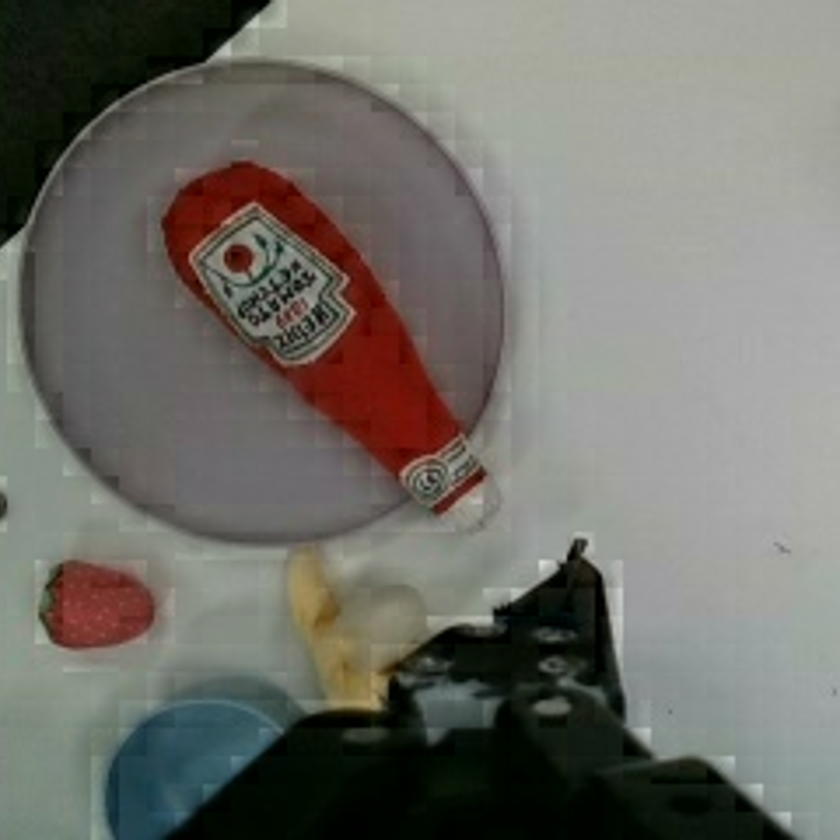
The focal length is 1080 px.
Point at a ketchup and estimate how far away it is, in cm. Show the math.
Pixel: (316, 341)
Opposite edges: (190, 185), (492, 487)
Span in pixels = sqrt((492 - 190)^2 + (487 - 185)^2) = 427 px
Actual span ≈ 20.7 cm
Distance = focal length * actual span / span in pixels = 1080 * 20.7 / 427 = 52.4 cm
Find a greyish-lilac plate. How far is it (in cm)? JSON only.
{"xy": [134, 397], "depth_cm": 54.4}
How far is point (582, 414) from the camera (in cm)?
56.1
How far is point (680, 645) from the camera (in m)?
0.567
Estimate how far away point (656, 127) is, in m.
0.550
